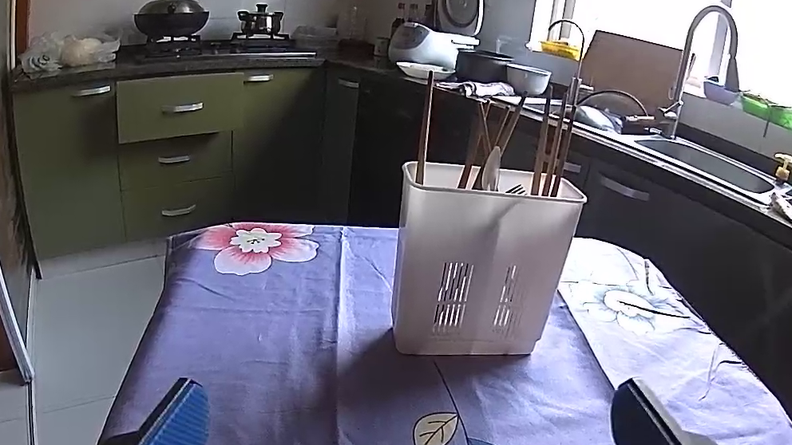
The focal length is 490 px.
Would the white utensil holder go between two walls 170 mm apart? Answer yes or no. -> yes
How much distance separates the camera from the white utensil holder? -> 382 mm
